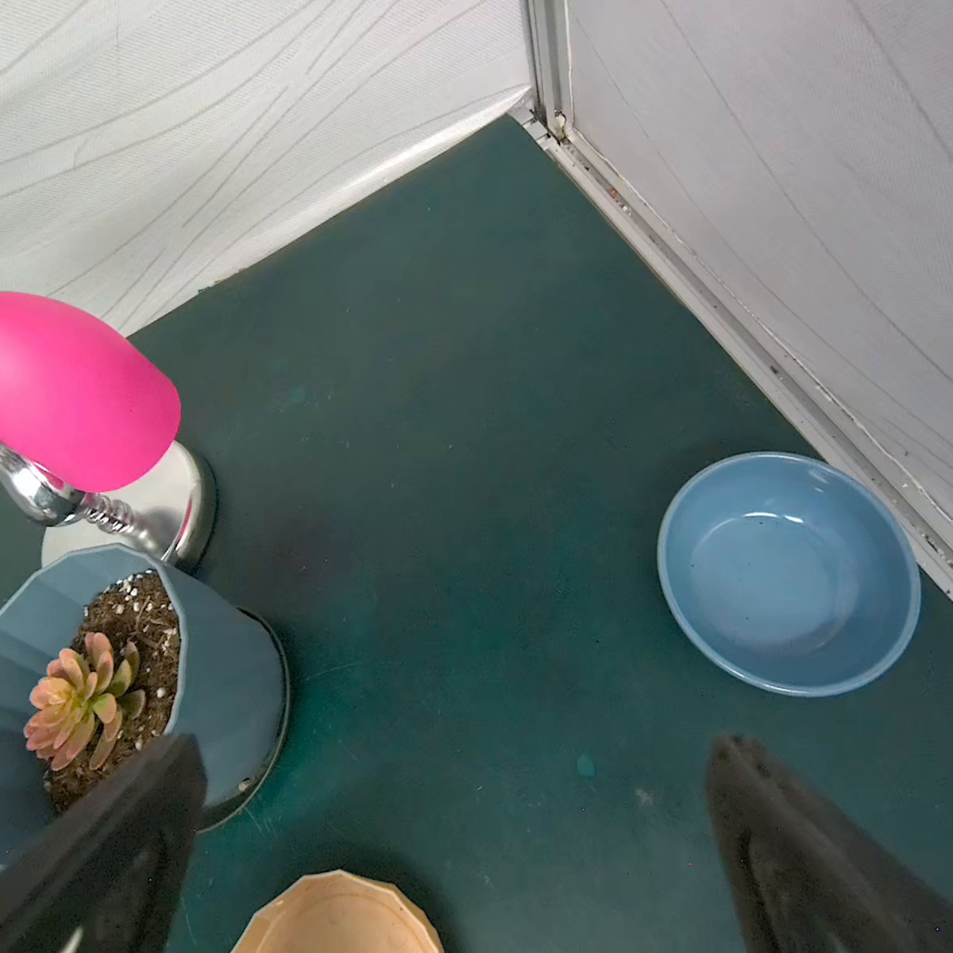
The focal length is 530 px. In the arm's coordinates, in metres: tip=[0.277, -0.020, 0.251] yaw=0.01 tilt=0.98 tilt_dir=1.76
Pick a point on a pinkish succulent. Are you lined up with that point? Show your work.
Pinkish succulent: pixel (84, 696)
Where the gripper would land if it went straight down: (550, 779)
Error right in the picture ≈ -0.229 m
Error up in the picture ≈ 0.032 m
Picture right, in the arm's axes = (cos(yaw), sin(yaw)) = (cos(0.01), sin(0.01)) = (1.000, 0.010)
Picture up, in the arm's axes = (-sin(yaw), cos(yaw)) = (-0.010, 1.000)
Move = error right × picture right + error up × picture up = -0.229 × (1.000, 0.010) + 0.032 × (-0.010, 1.000) = (-0.229, 0.030) m
Goal = tip + move = (0.277, -0.020) + (-0.229, 0.030) = (0.048, 0.010) m
Distance to move = √((-0.229)² + 0.030²) = 0.231 m
Lined up (within 0.02 m)? 0.231 ≥ 0.02, so no
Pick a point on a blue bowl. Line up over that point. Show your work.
Blue bowl: pixel (788, 570)
Where the gripper would land if it went straight down: (550, 779)
Error right in the picture ≈ 0.144 m
Error up in the picture ≈ 0.101 m
Picture right, in the arm's axes = (cos(yaw), sin(yaw)) = (cos(0.01), sin(0.01)) = (1.000, 0.010)
Picture up, in the arm's axes = (-sin(yaw), cos(yaw)) = (-0.010, 1.000)
Move = error right × picture right + error up × picture up = 0.144 × (1.000, 0.010) + 0.101 × (-0.010, 1.000) = (0.143, 0.102) m
Goal = tip + move = (0.277, -0.020) + (0.143, 0.102) = (0.420, 0.082) m
Distance to move = √(0.143² + 0.102²) = 0.176 m
Already lined up (within 0.02 m)? 0.176 ≥ 0.02, so no
